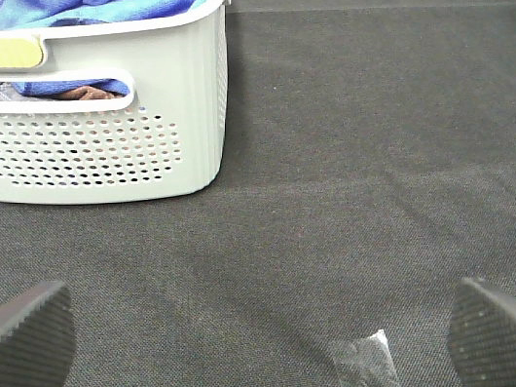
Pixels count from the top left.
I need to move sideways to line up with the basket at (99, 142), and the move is 12.8 centimeters to the left.
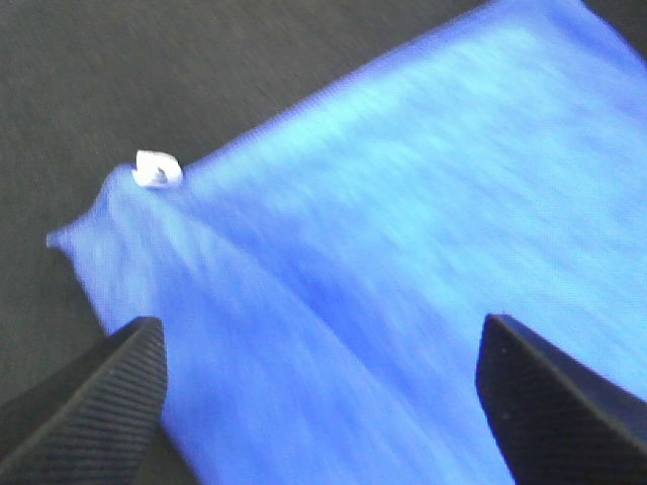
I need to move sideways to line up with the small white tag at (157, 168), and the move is 7.8 centimeters to the left.
